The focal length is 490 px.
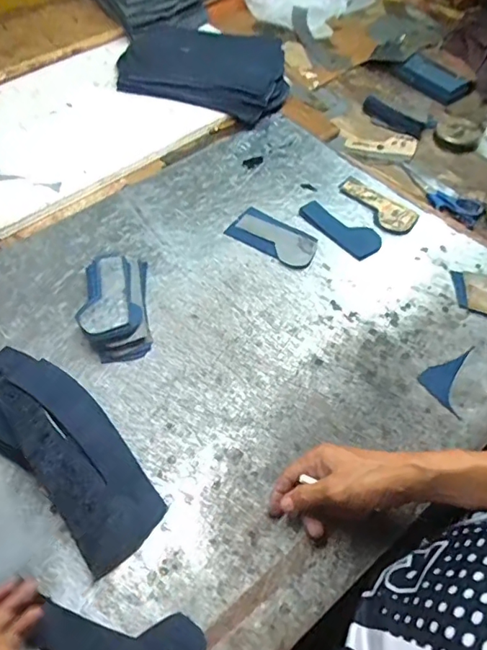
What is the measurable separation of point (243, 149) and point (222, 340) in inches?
15.61

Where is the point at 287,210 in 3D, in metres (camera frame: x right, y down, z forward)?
(0.069, -0.179, 0.774)

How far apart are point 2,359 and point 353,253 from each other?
490 millimetres

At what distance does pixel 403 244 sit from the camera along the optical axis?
732 mm

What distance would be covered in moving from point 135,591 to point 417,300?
489 mm

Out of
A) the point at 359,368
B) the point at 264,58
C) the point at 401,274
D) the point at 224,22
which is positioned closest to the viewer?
the point at 359,368

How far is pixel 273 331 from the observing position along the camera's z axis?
645 millimetres

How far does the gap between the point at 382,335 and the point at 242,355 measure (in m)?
0.18

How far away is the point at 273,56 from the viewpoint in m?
0.87

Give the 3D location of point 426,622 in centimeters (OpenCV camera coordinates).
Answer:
(12.6, 20.3, 33.9)

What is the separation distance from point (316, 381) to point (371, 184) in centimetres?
37.3

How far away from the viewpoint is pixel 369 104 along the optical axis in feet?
3.03

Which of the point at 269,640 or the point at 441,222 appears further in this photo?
the point at 441,222

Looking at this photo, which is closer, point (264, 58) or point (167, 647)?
point (167, 647)

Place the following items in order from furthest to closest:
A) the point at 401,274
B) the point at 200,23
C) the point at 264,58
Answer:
the point at 200,23, the point at 264,58, the point at 401,274

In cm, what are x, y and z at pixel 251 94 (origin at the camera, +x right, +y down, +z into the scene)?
(1.3, -40.2, 86.5)

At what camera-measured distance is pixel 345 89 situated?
99.6 centimetres

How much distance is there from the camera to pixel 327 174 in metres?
0.83

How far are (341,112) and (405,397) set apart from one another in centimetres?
62.3

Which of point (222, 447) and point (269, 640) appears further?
point (222, 447)

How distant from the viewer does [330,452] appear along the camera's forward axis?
0.49 metres

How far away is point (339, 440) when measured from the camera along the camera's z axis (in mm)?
564

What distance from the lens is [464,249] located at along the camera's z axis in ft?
2.33
